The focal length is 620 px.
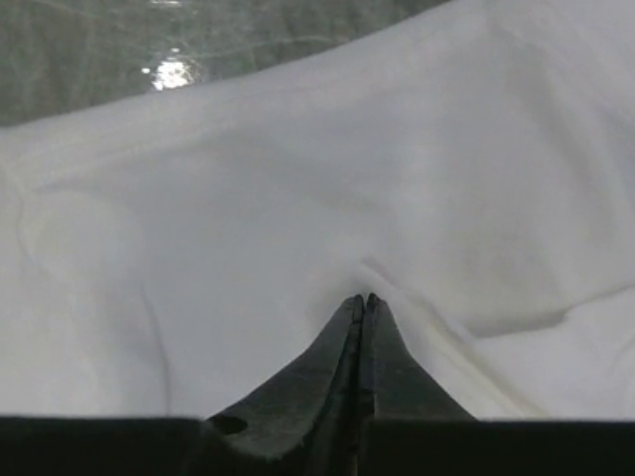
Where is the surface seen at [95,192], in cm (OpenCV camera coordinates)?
(-5.5, -1.1, 16.0)

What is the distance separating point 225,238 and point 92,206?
0.111ft

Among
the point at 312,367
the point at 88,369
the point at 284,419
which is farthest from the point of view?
the point at 88,369

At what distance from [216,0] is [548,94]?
0.085 meters

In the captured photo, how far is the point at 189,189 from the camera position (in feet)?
0.520

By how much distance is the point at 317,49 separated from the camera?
0.503 ft

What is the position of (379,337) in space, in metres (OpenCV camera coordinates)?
(0.012, 0.019, 0.115)

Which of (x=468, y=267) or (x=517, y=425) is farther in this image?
(x=468, y=267)

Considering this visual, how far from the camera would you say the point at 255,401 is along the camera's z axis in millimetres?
88

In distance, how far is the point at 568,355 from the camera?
0.523ft

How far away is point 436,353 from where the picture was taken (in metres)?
0.161

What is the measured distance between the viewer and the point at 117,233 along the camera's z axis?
163 millimetres

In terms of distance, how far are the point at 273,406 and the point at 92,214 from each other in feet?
0.316

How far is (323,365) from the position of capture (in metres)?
0.101

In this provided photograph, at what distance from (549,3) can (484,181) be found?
4.6cm

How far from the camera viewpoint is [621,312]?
15.9 centimetres

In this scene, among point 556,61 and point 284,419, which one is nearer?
point 284,419

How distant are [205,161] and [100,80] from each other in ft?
0.108

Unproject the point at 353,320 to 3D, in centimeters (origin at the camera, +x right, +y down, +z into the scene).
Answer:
(0.8, 1.7, 12.8)

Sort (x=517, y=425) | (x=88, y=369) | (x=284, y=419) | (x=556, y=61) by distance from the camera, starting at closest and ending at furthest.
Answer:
(x=517, y=425) → (x=284, y=419) → (x=556, y=61) → (x=88, y=369)

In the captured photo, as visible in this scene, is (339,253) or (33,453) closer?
(33,453)

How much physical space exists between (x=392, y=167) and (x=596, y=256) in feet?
0.197

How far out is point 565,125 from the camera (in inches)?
5.93
